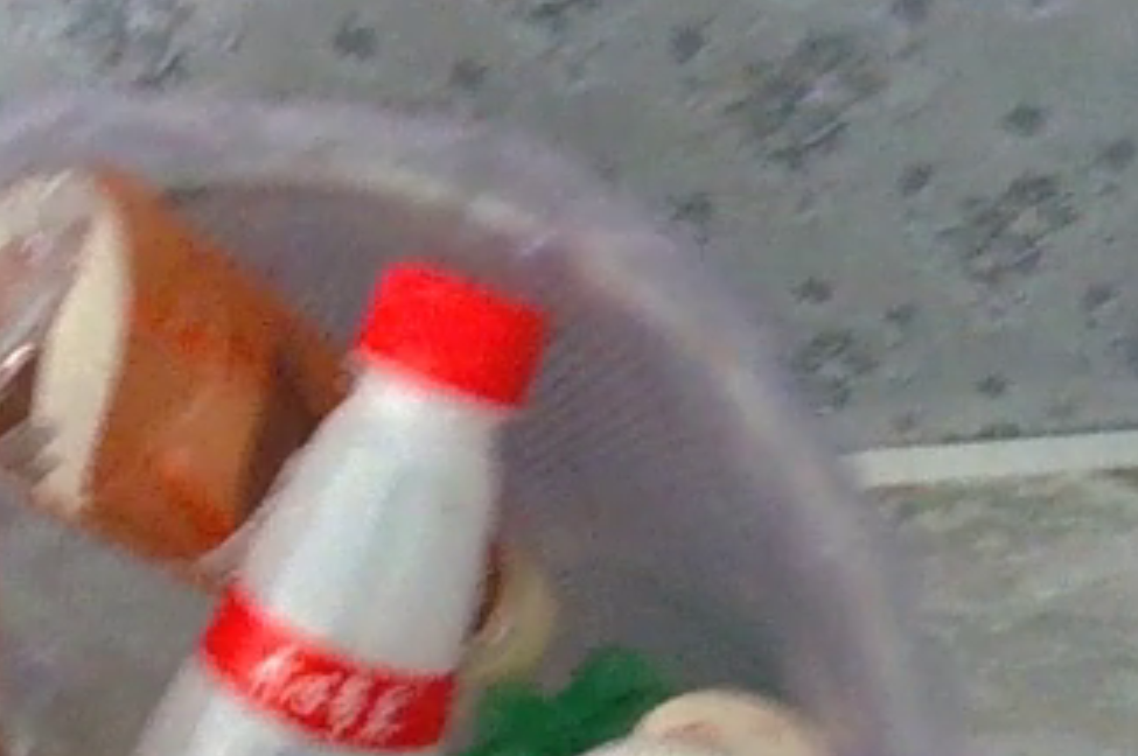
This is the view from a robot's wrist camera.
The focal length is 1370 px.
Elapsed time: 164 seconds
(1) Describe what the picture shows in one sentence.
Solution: A white plastic bottle with a red lid and a red band lies in a translucent round container beside an orange-brown object and something green, on a speckled grey surface.
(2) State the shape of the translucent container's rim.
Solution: Curved, like part of a circle
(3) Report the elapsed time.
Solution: 164 seconds
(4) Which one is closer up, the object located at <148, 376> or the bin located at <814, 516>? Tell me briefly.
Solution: the bin
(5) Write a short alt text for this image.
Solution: Blurry close-up of a red-capped white bottle among other items in a translucent container.
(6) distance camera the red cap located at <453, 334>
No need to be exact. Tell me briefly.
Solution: 22 centimetres from the camera.
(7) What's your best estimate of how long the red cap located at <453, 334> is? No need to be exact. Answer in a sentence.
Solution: It's about 3 centimetres long.
